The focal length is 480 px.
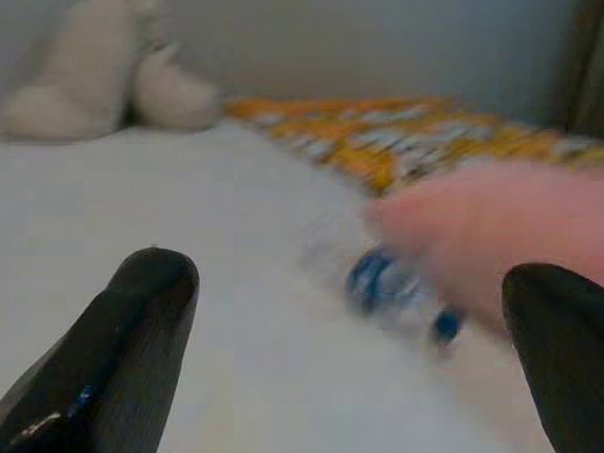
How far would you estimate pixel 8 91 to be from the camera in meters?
1.06

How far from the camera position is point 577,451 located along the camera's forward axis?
7.6 centimetres

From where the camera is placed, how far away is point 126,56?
100.8 cm

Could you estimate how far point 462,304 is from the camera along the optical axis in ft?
1.52

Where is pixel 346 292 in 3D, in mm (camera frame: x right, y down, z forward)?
(47, 70, 496)

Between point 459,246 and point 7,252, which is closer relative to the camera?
point 459,246

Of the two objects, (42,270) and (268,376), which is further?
(42,270)

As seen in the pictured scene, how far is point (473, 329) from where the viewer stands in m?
0.45

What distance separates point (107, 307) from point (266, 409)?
11.77 inches

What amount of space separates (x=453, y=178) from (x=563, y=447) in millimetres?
455

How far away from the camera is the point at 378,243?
605 mm

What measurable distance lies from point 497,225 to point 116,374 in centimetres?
41.5

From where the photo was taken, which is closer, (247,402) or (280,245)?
(247,402)

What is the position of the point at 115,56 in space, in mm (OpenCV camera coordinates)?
(-388, -354, 995)

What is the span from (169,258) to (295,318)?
0.37m

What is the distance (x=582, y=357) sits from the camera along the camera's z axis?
7.4cm

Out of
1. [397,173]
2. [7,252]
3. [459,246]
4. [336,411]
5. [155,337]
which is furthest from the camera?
[397,173]

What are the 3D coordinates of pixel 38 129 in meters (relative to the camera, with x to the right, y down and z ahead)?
(-0.516, -0.190, 0.937)

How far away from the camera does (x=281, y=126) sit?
1.15 meters

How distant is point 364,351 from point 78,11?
0.95 meters

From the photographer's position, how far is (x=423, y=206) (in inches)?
19.62

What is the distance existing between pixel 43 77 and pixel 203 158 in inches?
15.85

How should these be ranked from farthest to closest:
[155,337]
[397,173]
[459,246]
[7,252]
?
[397,173]
[7,252]
[459,246]
[155,337]
